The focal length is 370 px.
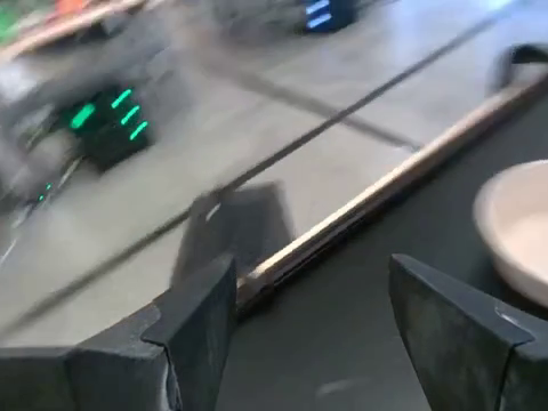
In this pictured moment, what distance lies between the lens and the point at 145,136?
2.868 meters

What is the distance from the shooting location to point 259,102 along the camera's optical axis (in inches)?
120.36

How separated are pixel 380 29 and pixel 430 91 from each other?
1467 millimetres

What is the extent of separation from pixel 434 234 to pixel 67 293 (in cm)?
191.6

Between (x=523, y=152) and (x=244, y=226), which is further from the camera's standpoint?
(x=244, y=226)

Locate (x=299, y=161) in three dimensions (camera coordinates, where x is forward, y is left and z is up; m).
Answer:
(2.261, -0.156, 0.268)

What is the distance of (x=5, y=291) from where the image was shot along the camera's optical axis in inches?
77.98

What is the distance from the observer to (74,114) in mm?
2470

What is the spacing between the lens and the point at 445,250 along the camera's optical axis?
42.5 cm

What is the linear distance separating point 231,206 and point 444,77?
221.6 centimetres

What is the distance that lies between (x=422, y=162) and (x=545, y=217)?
0.538ft

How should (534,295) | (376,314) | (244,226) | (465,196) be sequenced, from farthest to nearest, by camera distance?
(244,226)
(465,196)
(376,314)
(534,295)

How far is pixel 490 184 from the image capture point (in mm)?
478

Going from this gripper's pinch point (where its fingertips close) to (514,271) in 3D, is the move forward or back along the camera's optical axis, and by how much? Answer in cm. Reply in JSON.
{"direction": "forward", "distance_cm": 22.0}

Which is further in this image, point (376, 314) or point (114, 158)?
point (114, 158)

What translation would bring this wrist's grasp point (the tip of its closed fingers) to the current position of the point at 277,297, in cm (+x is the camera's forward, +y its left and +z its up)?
(32.7, 0.7, -8.9)

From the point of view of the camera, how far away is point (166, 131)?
3.094 metres

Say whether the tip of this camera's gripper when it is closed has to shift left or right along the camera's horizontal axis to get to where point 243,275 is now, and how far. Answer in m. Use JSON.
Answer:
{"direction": "left", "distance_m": 0.048}

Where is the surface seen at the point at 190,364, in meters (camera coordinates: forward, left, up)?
(0.068, 0.016, -0.030)

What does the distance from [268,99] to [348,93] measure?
0.666m

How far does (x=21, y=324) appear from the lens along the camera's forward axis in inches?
69.57

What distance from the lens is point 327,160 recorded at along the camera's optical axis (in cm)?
219.3

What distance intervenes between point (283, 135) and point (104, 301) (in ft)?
4.957

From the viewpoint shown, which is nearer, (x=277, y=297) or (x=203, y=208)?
(x=277, y=297)

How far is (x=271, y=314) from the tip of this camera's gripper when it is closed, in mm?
330

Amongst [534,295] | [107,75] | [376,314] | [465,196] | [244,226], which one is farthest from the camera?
[107,75]

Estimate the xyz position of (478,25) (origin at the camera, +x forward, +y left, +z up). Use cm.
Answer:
(308.4, -173.0, 151.9)
